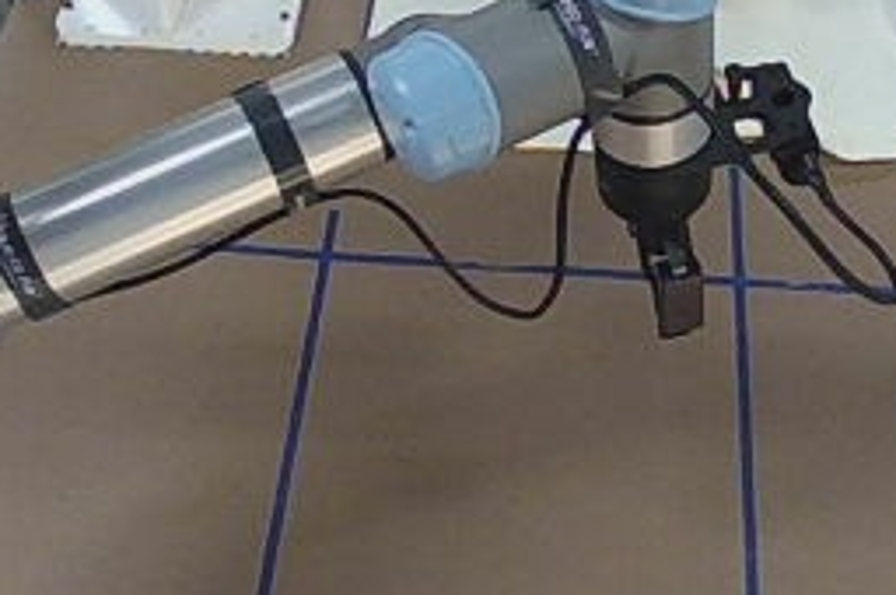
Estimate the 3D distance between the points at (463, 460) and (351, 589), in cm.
14.9
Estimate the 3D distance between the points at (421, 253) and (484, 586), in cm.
34.8
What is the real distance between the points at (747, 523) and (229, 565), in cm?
43.5
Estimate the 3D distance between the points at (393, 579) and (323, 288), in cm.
30.5
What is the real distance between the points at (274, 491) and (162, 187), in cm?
42.5
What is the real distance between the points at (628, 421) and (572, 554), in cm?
13.8
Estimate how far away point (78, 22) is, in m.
1.418
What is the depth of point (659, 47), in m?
0.681
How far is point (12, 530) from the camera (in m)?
1.087
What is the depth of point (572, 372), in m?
1.176
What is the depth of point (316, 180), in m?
0.783
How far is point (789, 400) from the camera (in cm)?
116.3
